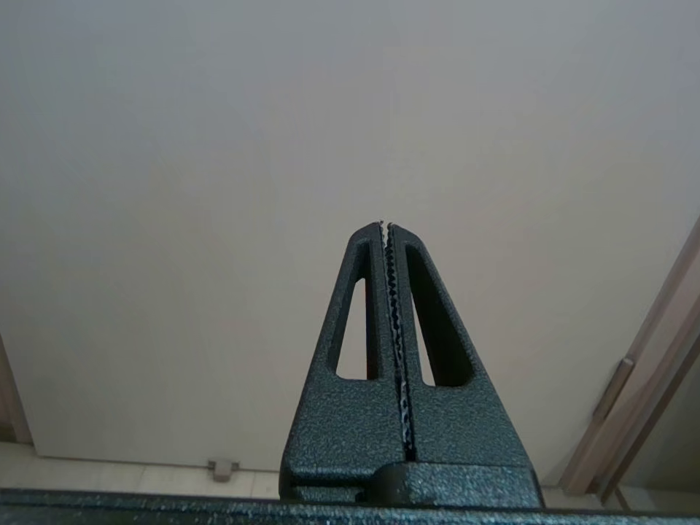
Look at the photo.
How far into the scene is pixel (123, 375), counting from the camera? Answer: 27.5 inches.
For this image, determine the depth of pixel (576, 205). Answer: 22.4 inches.
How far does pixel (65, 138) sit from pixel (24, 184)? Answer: 3.4 inches.
